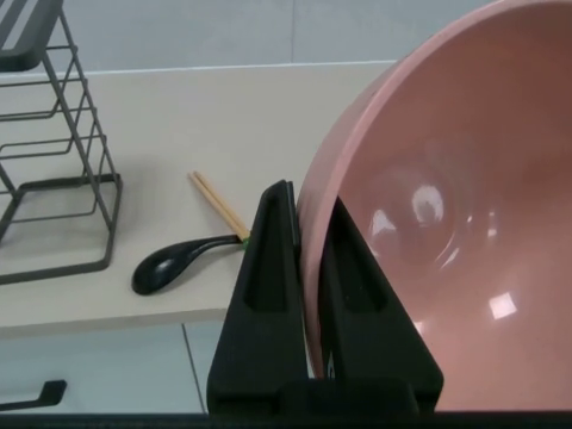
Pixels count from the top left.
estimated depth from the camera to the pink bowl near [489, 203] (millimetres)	167
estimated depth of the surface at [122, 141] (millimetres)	564
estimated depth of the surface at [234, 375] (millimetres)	63
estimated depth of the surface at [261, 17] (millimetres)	766
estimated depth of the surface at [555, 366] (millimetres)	151
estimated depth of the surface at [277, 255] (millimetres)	90
